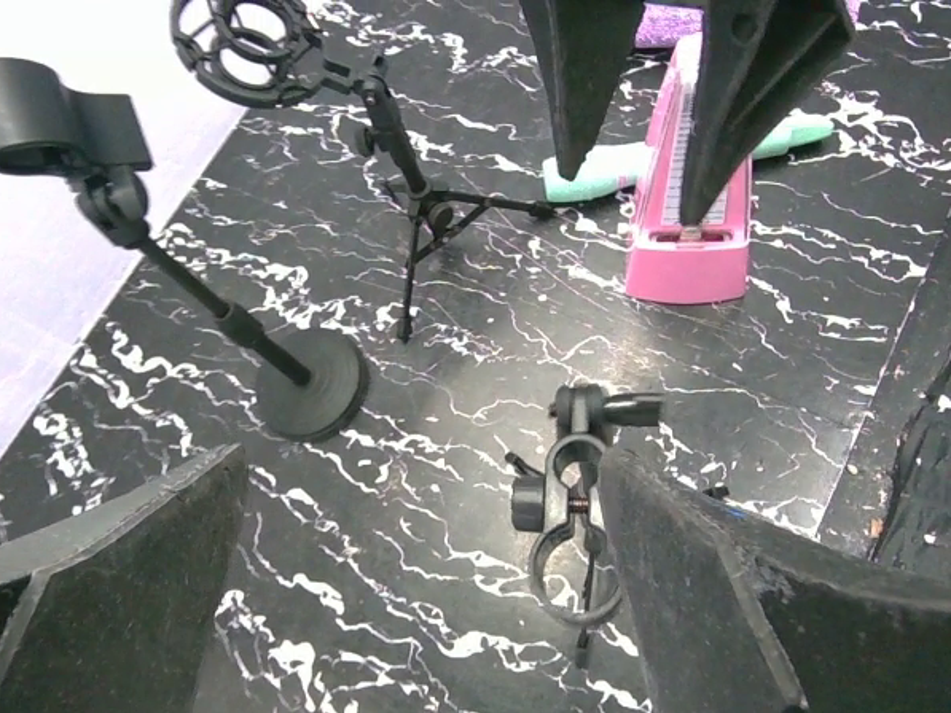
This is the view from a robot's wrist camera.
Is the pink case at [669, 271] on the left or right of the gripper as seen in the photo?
Right
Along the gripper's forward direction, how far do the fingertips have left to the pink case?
29.5cm
